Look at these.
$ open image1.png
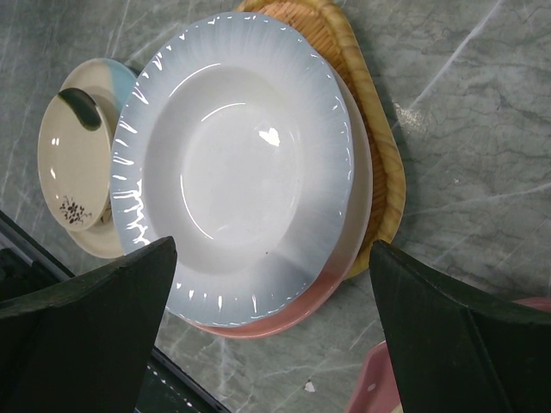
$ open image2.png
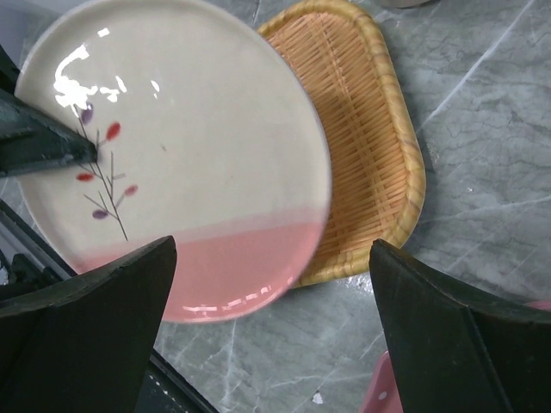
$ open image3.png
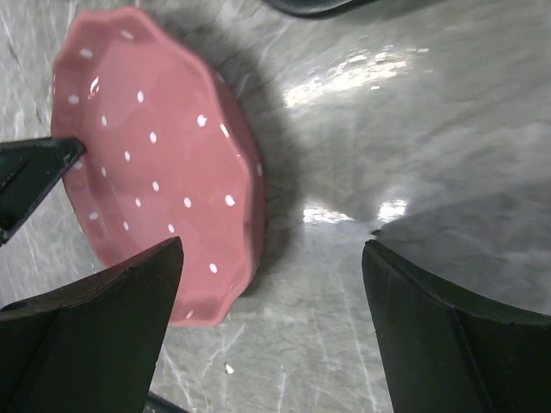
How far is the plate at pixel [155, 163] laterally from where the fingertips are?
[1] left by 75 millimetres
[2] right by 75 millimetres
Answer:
1
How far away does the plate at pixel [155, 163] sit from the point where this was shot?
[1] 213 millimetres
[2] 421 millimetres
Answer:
1
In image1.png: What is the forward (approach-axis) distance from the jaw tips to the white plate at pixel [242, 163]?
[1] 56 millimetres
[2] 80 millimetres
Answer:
2
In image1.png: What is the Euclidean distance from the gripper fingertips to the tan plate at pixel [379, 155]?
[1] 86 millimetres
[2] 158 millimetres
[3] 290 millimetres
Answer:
1
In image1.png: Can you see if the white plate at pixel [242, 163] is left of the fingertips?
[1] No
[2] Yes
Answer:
2
